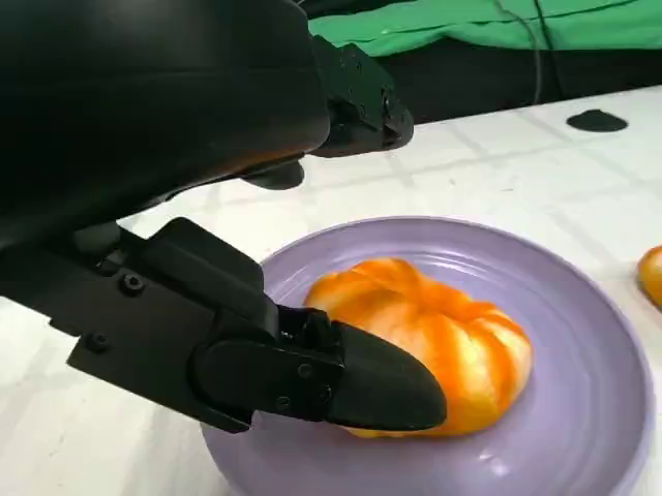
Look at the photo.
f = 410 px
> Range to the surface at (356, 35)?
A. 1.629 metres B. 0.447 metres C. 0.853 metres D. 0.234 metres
B
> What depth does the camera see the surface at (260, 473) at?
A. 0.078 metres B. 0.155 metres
B
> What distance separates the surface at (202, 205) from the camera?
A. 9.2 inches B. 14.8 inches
B
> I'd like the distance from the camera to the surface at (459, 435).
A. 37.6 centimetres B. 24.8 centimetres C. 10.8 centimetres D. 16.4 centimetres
D
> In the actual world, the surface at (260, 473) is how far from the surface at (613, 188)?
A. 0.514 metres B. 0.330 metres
B
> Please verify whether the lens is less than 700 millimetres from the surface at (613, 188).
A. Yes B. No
A
